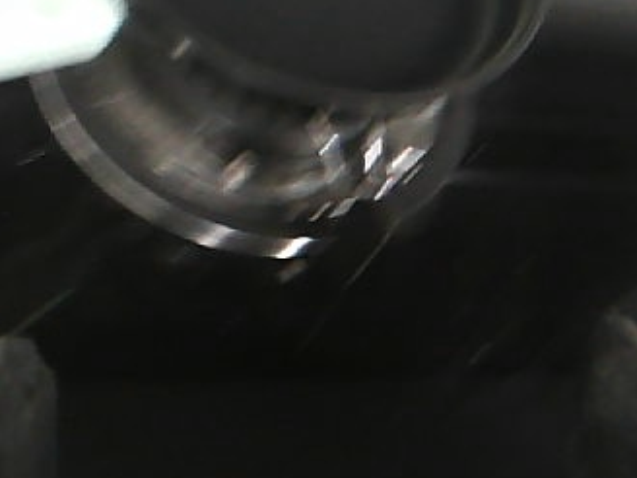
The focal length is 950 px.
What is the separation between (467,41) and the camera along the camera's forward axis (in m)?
0.34

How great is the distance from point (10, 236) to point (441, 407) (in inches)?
6.43

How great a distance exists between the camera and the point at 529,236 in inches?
15.50

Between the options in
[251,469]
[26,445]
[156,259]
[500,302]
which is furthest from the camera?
[500,302]

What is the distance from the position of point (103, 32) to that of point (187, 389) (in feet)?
0.42

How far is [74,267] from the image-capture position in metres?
0.33

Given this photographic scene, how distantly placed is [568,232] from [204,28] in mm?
181

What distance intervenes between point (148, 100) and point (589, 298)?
192 millimetres

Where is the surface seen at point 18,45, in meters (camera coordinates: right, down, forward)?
(-0.073, -0.047, 0.236)

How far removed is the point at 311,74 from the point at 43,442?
0.719 feet

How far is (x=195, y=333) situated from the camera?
335 millimetres

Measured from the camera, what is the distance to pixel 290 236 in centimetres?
35.5

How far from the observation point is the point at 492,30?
1.118 feet

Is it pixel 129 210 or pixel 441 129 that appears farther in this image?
pixel 441 129

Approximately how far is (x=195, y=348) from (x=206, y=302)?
0.02m

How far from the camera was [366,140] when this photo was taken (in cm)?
34.6

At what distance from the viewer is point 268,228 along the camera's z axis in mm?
353

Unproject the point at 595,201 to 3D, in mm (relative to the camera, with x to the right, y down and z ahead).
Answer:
(120, -16, 411)

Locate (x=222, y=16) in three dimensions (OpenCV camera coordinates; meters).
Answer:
(-0.032, -0.074, 0.315)

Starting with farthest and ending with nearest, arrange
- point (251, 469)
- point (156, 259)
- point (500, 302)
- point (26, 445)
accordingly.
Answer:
1. point (500, 302)
2. point (156, 259)
3. point (251, 469)
4. point (26, 445)

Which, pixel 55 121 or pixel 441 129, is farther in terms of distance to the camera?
pixel 441 129

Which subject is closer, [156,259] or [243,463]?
[243,463]

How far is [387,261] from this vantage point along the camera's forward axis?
1.212 feet
